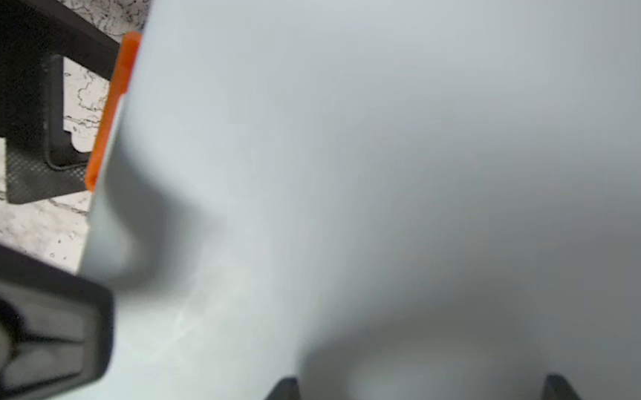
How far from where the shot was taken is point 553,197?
3.51 inches

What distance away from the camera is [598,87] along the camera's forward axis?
83 millimetres

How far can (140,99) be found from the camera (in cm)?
10.6

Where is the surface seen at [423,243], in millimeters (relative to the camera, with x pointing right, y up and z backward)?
(20, -8, -97)

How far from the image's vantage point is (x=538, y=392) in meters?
0.097

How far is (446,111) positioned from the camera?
91 millimetres

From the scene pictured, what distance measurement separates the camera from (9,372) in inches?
4.16

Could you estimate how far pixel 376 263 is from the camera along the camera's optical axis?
100mm

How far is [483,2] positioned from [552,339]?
0.204 ft

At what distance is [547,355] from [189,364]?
0.234ft

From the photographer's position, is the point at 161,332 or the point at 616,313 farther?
the point at 161,332

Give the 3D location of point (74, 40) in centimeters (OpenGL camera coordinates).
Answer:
(-7.8, 5.0, -17.7)

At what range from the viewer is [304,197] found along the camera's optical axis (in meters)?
0.100

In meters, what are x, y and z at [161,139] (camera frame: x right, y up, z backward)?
(-0.030, 0.012, -0.105)

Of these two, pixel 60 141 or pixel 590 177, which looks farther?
pixel 60 141

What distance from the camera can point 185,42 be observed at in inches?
4.00

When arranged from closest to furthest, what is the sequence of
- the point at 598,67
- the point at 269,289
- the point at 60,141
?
the point at 598,67 < the point at 269,289 < the point at 60,141

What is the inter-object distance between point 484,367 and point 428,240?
0.026 m

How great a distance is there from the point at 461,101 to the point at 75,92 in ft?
0.768

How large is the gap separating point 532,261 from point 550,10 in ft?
0.147

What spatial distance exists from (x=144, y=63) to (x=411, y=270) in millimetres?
65

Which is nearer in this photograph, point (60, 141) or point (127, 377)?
point (127, 377)

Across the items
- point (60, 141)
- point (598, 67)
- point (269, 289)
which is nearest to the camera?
point (598, 67)
